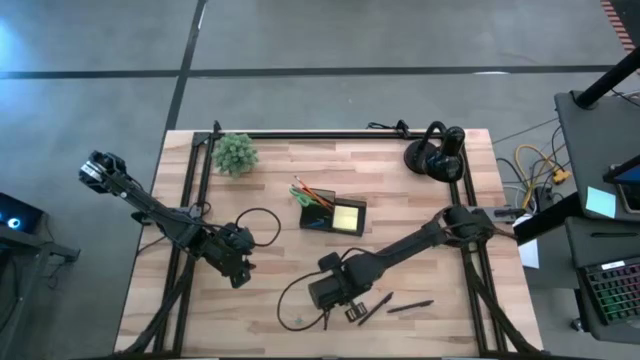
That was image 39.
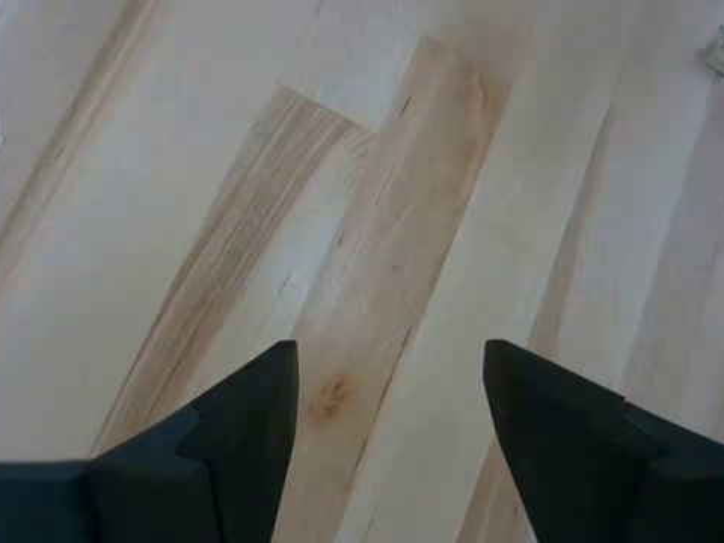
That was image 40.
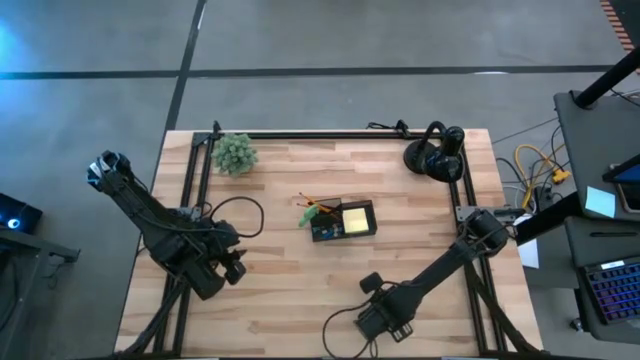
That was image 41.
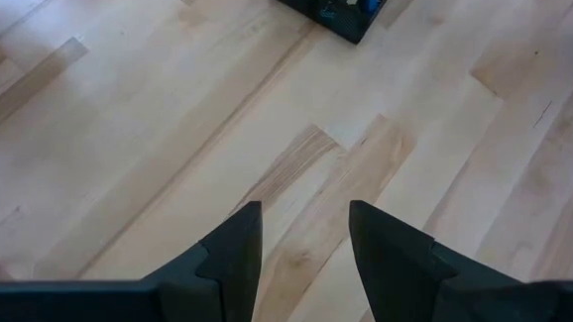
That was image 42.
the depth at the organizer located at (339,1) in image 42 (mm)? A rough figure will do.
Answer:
roughly 314 millimeters
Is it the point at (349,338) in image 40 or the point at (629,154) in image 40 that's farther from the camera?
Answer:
the point at (629,154) in image 40
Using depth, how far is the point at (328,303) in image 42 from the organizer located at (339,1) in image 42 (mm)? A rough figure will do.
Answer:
roughly 276 millimeters
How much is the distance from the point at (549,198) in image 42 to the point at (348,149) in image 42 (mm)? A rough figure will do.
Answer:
roughly 183 millimeters
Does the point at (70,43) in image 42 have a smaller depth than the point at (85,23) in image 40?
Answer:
no
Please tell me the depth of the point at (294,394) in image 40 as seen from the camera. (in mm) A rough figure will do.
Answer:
roughly 97 millimeters
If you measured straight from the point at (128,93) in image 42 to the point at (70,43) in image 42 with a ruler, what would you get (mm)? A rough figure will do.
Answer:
roughly 77 millimeters
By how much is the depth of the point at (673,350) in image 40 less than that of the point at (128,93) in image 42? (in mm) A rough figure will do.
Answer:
69 millimeters
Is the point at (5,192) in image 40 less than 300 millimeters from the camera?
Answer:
yes
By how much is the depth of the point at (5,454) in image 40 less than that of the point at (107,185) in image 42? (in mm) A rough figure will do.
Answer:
111 millimeters
